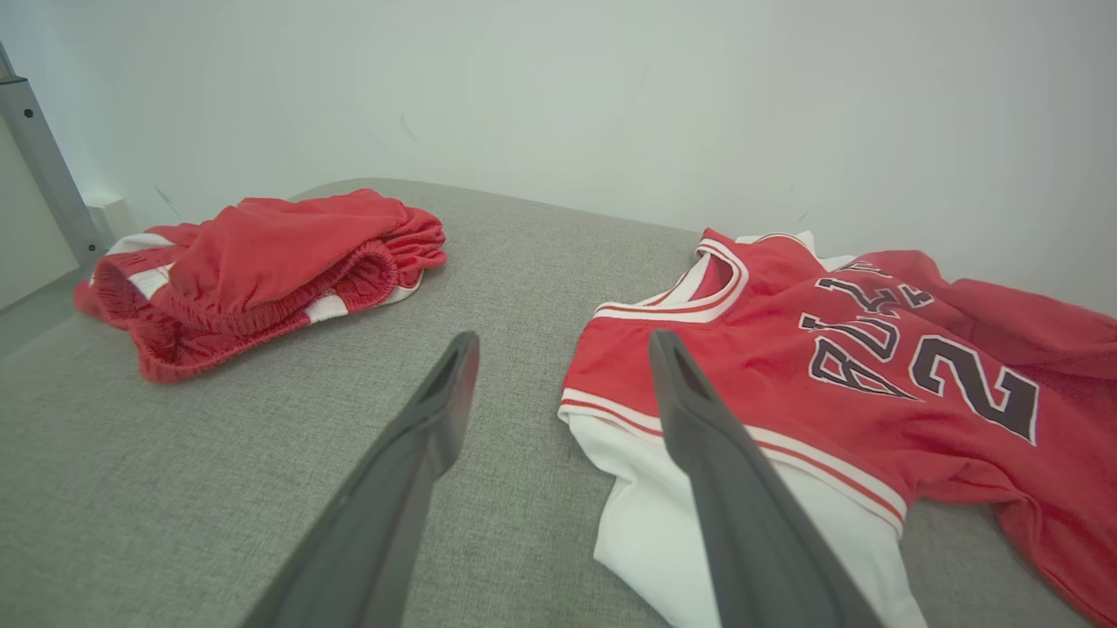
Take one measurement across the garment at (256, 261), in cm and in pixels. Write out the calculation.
Physical span: about 7.0 cm
Edges: (236, 205), (283, 333)
Span in pixels = sqrt((283 - 236)^2 + (333 - 205)^2) = 136 px
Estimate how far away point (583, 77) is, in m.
0.55
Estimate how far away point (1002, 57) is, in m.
0.47
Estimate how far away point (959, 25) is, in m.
0.47
